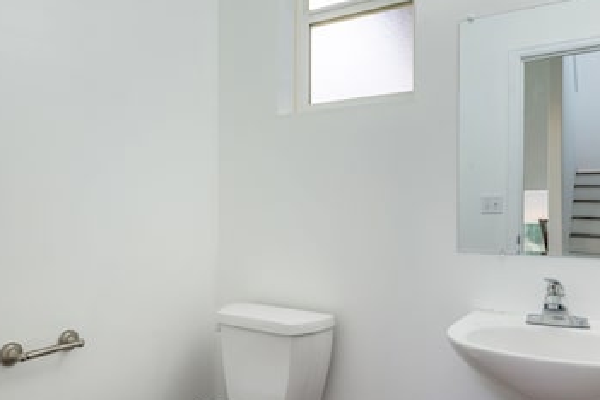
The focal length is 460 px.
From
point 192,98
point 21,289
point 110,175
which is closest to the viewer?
point 21,289

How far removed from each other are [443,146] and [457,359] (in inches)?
27.6

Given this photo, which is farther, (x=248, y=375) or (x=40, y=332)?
(x=248, y=375)

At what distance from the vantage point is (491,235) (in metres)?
1.43

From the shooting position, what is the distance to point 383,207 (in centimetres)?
161

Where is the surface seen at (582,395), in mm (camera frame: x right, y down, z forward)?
(651, 451, 1017)

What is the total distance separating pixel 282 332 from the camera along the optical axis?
5.11 ft

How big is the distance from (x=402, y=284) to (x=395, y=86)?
2.47ft

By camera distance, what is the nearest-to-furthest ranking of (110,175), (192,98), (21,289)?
1. (21,289)
2. (110,175)
3. (192,98)

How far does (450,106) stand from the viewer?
151cm

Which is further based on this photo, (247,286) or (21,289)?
(247,286)

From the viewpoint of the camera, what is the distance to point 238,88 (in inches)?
77.7

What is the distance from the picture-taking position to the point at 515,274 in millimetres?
1384

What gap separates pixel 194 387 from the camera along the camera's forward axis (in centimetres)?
190

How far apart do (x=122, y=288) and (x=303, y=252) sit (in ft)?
2.18

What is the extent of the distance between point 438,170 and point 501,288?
0.43 meters

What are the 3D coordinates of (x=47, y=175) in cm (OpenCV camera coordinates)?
(-76, -7, 141)

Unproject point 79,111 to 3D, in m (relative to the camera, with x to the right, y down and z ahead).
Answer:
(-0.70, -0.28, 1.50)

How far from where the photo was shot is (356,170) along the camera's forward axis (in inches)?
65.7

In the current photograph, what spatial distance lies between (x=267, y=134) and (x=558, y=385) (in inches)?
52.1

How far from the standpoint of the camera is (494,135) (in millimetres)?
1446

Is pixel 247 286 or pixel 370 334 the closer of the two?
pixel 370 334

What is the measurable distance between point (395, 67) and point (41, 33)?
119 centimetres
